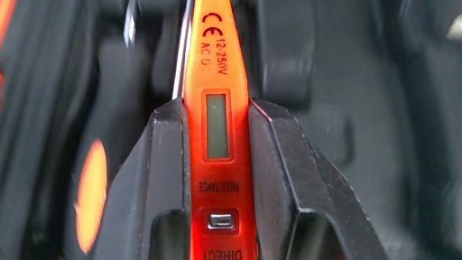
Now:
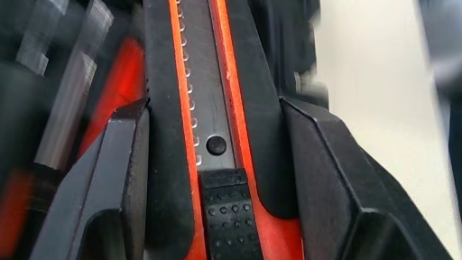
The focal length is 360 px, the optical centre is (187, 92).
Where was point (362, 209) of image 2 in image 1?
on the gripper
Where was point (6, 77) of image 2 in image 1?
[116, 55]
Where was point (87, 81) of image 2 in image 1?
hidden
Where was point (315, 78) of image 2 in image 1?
out of view
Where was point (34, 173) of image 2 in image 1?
hidden
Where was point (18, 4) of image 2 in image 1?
out of view
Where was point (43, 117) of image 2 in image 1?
[159, 95]
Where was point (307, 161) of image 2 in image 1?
on the gripper
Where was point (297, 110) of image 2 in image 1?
on the gripper
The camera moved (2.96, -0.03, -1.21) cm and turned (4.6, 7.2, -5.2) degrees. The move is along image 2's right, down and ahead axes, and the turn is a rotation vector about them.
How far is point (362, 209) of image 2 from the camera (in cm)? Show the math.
Same point in image 1: it moves with the camera, so can't triangulate
Depth by eye ≈ 5.5 cm
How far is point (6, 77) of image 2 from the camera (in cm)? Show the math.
Same point in image 1: (116, 55)
Lens distortion: small
Without the rotation = (116, 55) rotated by (-4.6, -7.2, 5.2) degrees = (71, 75)
Disparity in x = 71 − 6 = 65 px
Pixels from centre = 71 − 187 = -116 px
Depth = (focal length × move right − pixels from centre × move ahead) / disparity = (360 × 2.96 − (-116) × (-1.21)) / 65 = (1065.6 − 140.36) / 65 = 925.24 / 65 = 14.2 cm
